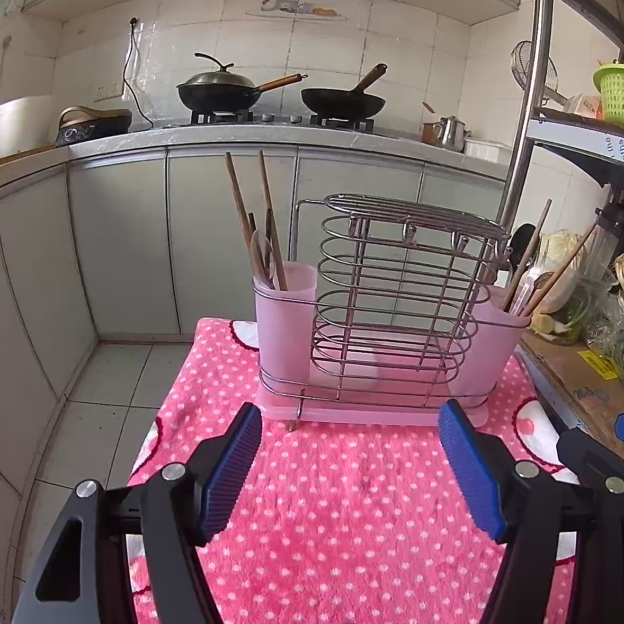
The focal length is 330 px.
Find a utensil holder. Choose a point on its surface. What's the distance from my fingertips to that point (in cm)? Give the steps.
Where the fingertips would meet: pixel (352, 408), depth ≈ 13.1 cm
Utensil holder: pixel (283, 314), depth ≈ 28.1 cm
Ahead = object depth − fingertip depth = 28.1 − 13.1 = 15.0 cm
Right of the fingertips ≈ -6.1 cm
Down from the fingertips ≈ -4.3 cm
Distance = √(ahead² + right² + down²) = √(15.0² + (-6.1)² + (-4.3)²) = 16.8 cm
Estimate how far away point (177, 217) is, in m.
0.868
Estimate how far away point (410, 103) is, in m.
1.291
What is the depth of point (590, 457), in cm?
10.7
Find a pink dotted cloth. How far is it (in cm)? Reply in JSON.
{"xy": [350, 522], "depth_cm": 26.5}
